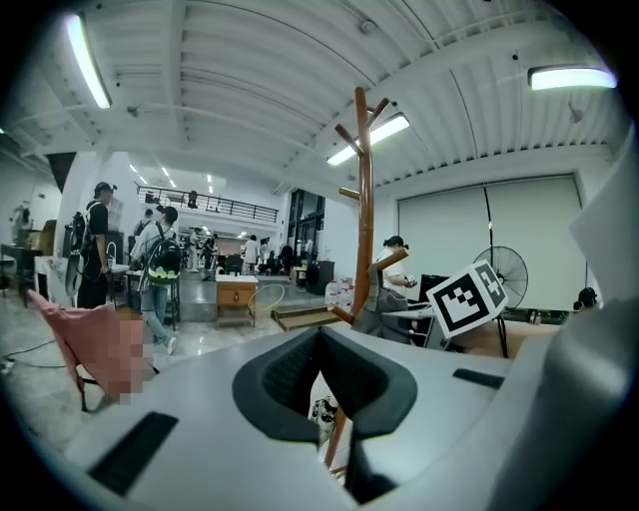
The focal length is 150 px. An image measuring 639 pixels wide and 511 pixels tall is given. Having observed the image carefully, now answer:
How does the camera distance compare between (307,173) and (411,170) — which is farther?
(307,173)

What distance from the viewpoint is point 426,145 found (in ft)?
6.131

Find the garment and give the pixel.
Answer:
(377, 305)

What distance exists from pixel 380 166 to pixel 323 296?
3578mm

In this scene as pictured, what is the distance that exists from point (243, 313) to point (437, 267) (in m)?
4.043

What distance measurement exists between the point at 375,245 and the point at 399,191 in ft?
4.769

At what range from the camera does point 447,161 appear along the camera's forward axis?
2083mm

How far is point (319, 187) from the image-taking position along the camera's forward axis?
3.605 meters

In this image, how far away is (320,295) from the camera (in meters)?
4.329

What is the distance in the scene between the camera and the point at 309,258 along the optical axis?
20.113ft

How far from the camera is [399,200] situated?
336.9cm

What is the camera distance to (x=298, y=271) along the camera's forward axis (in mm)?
5486

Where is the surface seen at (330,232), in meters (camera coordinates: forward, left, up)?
(5.110, -0.379, 0.798)

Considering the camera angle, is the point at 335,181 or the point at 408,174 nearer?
the point at 408,174

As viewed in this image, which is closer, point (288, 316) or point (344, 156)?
point (344, 156)

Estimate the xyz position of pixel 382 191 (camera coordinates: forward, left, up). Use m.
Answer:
(3.517, -1.604, 1.640)

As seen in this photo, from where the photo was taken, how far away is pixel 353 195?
384 millimetres

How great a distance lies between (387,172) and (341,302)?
3.118 m

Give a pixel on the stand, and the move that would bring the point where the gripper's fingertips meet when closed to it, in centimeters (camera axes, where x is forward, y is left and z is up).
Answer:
(362, 199), offset (22.5, -9.3, 18.6)
